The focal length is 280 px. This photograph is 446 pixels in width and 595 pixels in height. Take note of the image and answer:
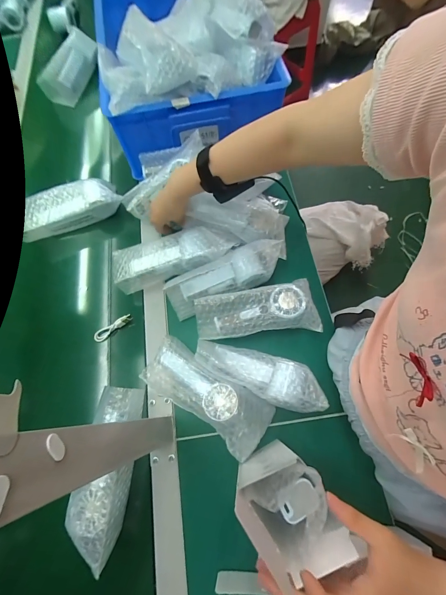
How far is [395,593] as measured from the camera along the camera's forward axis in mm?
222

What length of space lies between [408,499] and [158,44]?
0.741 meters

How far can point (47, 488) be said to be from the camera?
15.3 centimetres

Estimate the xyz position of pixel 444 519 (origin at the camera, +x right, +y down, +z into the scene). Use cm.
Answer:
(25.0, 25.1, 31.7)

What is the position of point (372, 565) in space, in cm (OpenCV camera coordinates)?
(12.2, 21.8, 22.8)

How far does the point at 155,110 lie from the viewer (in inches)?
19.47

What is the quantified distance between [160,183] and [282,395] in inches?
16.55

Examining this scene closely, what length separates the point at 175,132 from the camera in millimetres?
549

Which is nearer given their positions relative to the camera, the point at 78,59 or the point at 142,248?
the point at 142,248

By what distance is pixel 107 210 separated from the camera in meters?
0.600

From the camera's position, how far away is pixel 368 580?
221mm

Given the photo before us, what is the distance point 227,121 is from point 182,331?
413 millimetres

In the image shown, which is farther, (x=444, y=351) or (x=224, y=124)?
(x=224, y=124)

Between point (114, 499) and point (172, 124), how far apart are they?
2.019 feet

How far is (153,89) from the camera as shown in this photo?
448mm

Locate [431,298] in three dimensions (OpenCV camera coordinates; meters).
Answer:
(0.143, 0.001, 0.192)

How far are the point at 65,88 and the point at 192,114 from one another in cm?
48.9

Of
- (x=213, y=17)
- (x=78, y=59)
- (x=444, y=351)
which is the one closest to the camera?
(x=444, y=351)

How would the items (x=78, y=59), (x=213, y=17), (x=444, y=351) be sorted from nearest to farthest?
1. (x=444, y=351)
2. (x=213, y=17)
3. (x=78, y=59)

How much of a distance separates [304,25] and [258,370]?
6.005 feet

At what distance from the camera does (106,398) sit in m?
0.401

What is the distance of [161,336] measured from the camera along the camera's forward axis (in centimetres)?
55.5

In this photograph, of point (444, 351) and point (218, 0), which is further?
point (218, 0)
